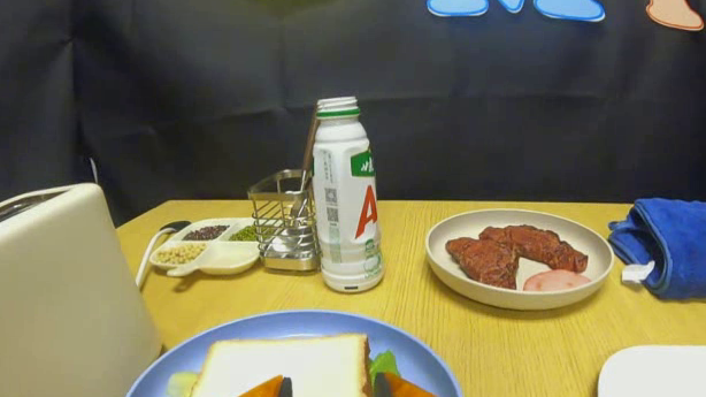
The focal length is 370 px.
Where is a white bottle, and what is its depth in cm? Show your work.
Location: (345, 200)
Edge pixels: (312, 198), (376, 192)
Size in pixels = √((376 − 312)² + (198 − 192)²) = 64 px
Real size ≈ 5.7 cm
Distance = focal length × real size / size in pixels = 370 × 5.7 / 64 = 33.0 cm
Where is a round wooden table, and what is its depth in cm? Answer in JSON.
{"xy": [506, 356], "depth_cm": 24.0}
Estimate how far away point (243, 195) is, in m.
0.710
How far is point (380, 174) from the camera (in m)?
0.645
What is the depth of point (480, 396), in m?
0.207
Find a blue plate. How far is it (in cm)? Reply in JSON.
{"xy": [277, 328], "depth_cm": 27.2}
